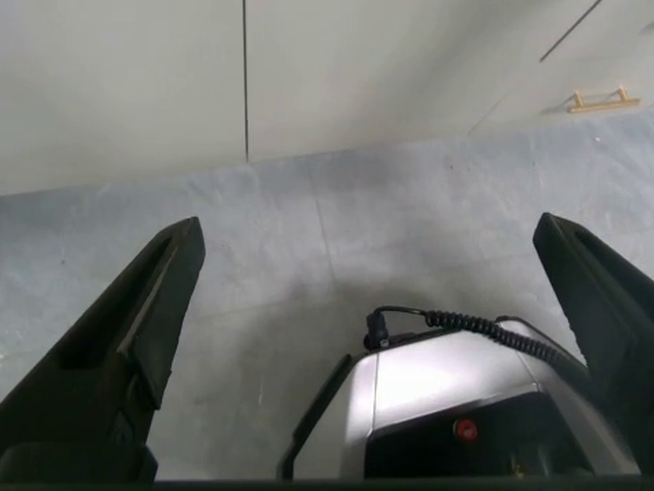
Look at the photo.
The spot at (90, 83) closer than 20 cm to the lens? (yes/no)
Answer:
no
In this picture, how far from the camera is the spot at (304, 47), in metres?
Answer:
0.475 m
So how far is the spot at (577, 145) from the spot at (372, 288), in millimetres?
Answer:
584 mm
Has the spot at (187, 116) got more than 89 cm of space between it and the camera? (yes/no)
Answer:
no
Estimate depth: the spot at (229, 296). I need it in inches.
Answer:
30.5 in
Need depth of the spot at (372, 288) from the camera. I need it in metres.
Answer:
0.818 m
